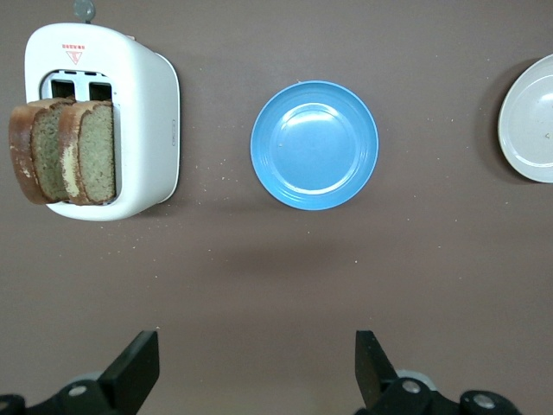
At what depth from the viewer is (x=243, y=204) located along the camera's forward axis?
0.562 metres

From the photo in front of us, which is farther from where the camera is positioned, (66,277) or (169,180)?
(66,277)

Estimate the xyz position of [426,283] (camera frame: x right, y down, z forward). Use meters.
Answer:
(0.262, 0.128, 0.595)

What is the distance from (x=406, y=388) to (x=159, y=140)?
16.38 inches

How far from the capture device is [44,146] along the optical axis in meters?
0.328

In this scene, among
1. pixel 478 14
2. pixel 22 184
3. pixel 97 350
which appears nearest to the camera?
pixel 22 184

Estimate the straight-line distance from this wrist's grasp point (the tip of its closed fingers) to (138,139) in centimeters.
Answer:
30.8

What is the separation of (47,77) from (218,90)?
8.93 inches

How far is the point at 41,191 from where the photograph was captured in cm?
33.3

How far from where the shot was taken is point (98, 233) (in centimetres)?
57.2

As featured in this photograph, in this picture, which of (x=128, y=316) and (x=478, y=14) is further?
(x=128, y=316)

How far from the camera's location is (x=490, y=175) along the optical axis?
1.810ft

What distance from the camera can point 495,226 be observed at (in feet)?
1.877

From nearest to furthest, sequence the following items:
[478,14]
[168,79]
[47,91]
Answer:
1. [47,91]
2. [168,79]
3. [478,14]

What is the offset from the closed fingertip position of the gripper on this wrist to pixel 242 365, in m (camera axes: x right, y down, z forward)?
(-0.060, 0.229, 0.466)

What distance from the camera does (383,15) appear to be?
498mm

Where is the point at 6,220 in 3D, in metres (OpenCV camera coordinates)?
(-0.466, 0.015, 0.566)

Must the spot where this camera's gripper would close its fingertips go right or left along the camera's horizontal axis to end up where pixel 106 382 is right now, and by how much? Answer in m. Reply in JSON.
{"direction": "left", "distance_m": 0.049}

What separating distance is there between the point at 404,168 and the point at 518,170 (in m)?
0.176

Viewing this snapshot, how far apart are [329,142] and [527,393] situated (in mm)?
626

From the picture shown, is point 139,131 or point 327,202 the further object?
point 327,202

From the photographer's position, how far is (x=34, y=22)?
49.9 centimetres

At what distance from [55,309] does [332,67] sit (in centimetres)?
63.8

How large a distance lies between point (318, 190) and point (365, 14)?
10.80 inches

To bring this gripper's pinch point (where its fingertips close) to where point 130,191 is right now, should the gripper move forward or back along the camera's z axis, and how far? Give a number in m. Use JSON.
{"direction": "forward", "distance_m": 0.233}

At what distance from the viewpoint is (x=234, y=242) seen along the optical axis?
1.891ft

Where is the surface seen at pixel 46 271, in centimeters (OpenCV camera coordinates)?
(-41.3, 10.7, 58.7)
